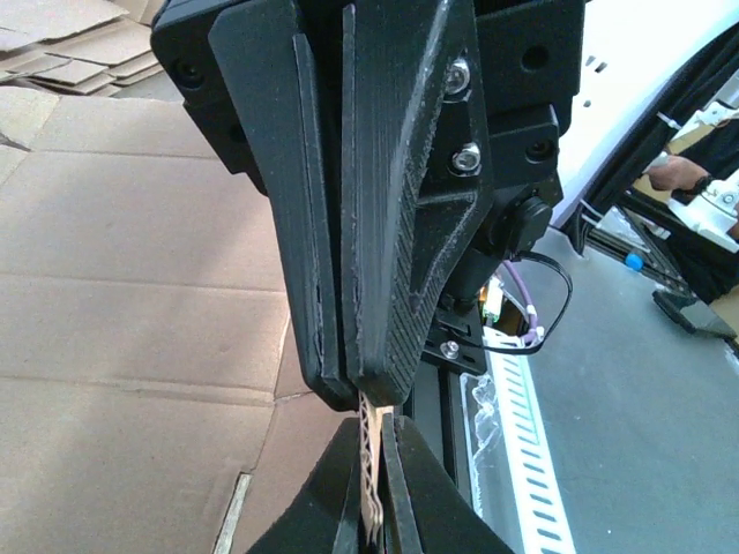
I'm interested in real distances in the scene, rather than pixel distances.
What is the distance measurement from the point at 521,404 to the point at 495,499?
0.312 feet

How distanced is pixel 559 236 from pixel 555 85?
2.063ft

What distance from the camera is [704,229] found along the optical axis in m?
1.155

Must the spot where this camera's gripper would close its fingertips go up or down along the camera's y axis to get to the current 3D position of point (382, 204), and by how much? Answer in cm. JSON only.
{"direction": "up", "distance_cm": 4.6}

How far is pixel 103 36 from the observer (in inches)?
19.24

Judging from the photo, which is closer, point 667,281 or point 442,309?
point 442,309

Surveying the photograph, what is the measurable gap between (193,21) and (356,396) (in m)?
0.087

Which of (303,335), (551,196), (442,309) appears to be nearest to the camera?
(303,335)

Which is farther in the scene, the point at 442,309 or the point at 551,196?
the point at 442,309

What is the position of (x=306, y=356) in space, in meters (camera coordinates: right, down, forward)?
(-0.010, 0.011, 0.069)

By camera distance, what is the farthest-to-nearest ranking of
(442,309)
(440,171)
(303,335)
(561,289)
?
(561,289) > (442,309) > (440,171) > (303,335)

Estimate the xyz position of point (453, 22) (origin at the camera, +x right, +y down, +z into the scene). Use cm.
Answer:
(1.4, -4.5, 7.9)

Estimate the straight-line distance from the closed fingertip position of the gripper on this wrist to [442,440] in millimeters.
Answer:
210

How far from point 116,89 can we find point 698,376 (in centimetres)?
70.8

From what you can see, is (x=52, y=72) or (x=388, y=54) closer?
(x=388, y=54)

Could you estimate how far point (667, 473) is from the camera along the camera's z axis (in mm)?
364

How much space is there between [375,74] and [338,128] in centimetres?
1.3

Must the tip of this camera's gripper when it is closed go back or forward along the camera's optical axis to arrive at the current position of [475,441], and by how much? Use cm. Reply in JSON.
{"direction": "forward", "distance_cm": 20.2}

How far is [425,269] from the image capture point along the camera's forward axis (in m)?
0.091

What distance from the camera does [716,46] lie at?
55.1 centimetres

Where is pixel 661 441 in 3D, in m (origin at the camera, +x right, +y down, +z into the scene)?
(0.253, 0.141, 0.394)

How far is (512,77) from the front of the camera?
11.0cm

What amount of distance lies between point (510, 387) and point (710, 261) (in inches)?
44.63

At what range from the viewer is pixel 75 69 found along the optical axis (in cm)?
40.6

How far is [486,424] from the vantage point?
1.029ft

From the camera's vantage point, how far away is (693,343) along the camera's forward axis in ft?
1.988

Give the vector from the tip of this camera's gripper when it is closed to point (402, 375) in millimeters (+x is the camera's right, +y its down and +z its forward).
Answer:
(4, -20, -23)
